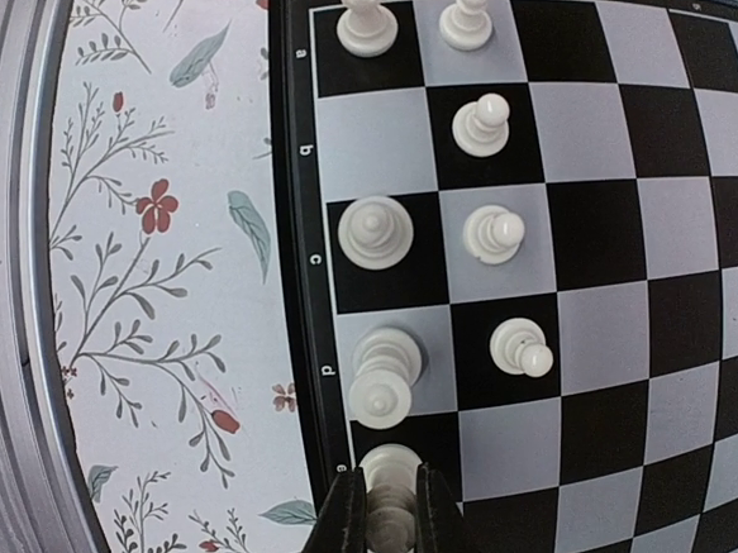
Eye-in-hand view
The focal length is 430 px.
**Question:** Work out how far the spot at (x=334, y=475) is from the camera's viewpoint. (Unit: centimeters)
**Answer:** 12.3

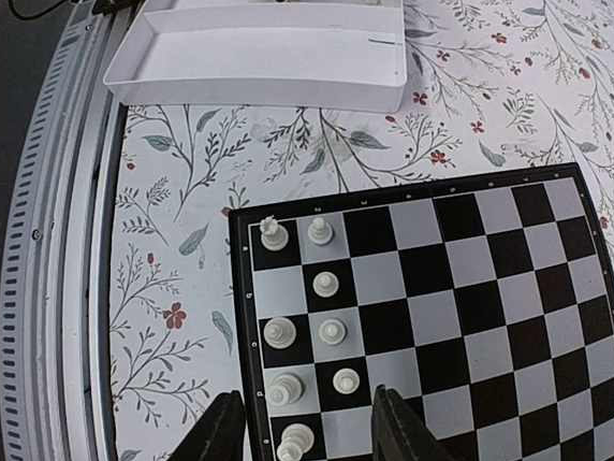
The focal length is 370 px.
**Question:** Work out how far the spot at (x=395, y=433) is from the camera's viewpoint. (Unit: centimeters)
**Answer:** 7.4

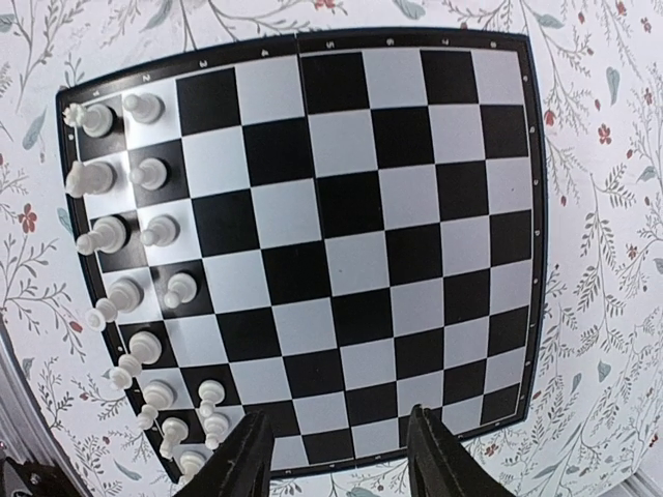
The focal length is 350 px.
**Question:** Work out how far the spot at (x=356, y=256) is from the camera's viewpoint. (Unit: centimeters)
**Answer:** 18.4

